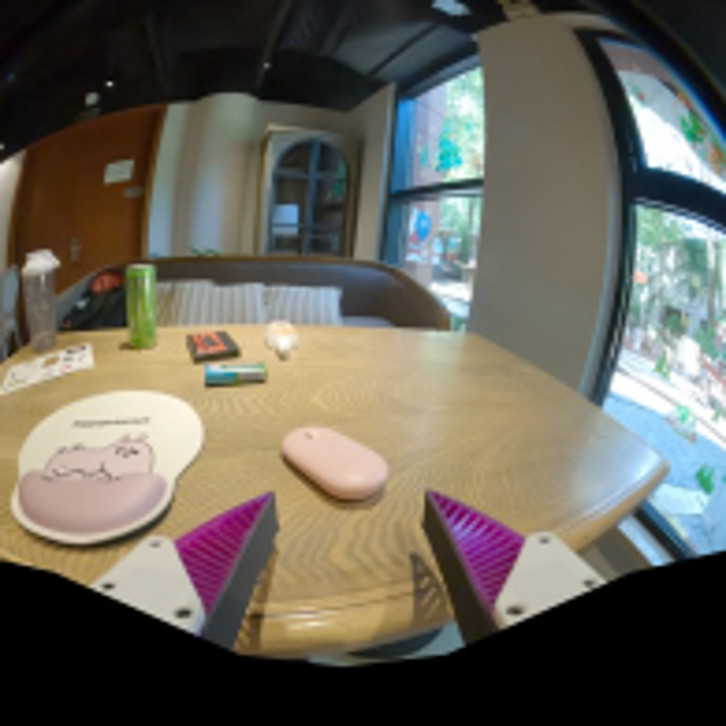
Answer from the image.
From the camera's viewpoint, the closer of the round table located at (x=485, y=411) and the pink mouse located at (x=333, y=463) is the pink mouse.
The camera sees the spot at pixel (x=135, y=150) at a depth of 206 cm.
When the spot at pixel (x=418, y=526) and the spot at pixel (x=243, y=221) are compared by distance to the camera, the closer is the spot at pixel (x=418, y=526).
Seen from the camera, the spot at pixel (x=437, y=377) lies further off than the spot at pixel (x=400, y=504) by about 27 cm.
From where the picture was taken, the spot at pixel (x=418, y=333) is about 76 cm away.
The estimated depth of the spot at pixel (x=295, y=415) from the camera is 36 cm.
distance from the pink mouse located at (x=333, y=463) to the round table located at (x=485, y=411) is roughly 25 cm
